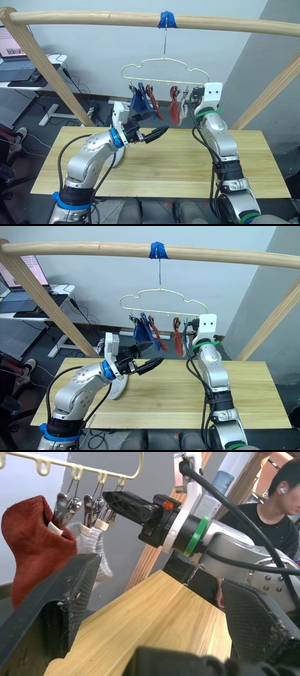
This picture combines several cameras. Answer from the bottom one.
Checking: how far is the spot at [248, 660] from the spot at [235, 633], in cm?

Approximately 1.3cm

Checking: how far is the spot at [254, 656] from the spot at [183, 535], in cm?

Approximately 15.7cm

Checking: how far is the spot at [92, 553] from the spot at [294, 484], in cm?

Approximately 102.9cm

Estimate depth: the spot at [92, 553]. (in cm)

Approximately 9.4cm

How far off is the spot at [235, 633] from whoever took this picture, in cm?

Approximately 8.5cm

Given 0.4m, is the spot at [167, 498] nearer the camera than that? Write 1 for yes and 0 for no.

1

